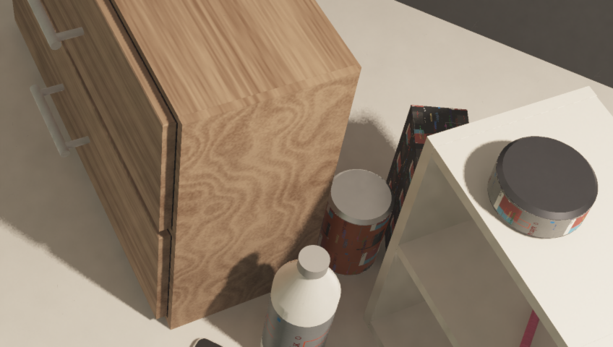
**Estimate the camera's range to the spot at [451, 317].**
97.0 centimeters

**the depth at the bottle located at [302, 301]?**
99.2 centimeters

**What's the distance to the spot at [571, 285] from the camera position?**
82.2 centimeters

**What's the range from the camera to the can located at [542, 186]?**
83.4 centimeters

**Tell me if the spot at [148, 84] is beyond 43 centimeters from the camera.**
yes

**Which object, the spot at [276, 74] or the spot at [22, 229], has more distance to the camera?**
the spot at [22, 229]

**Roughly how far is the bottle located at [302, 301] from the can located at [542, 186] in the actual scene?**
27.4 centimeters

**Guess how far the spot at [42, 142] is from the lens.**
123.6 centimeters

